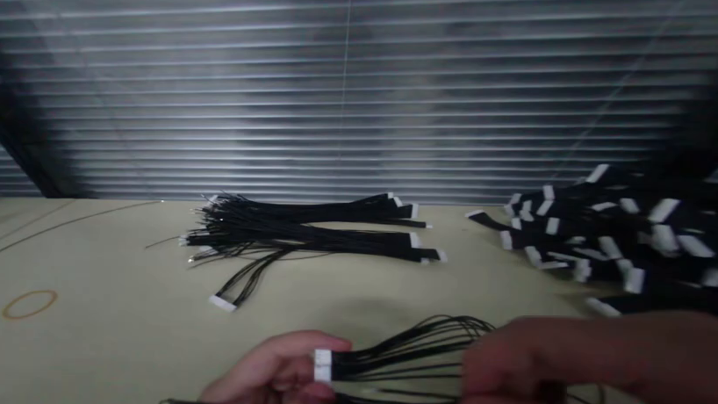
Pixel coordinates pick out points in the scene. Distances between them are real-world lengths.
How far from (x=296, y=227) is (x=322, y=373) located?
274mm

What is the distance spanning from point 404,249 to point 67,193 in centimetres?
61.8

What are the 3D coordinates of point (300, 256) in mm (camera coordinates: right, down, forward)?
(-73, 90, 332)

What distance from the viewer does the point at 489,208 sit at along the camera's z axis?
498 millimetres

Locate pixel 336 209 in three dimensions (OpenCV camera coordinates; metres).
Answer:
(-0.038, 0.017, 0.448)

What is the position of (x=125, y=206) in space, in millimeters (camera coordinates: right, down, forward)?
(-397, 8, 407)

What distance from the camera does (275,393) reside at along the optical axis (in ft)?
0.443

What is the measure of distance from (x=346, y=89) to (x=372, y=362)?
23.35 inches

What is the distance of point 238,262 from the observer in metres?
0.311

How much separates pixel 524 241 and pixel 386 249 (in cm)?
17.7

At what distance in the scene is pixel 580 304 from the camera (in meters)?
0.300

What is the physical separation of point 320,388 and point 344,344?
2.8cm

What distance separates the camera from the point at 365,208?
45.7 cm

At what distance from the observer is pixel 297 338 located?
0.136 meters

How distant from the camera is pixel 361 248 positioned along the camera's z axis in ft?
1.187

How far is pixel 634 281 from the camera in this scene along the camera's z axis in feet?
1.077

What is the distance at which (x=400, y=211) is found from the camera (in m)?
0.460

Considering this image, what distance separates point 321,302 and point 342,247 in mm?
109
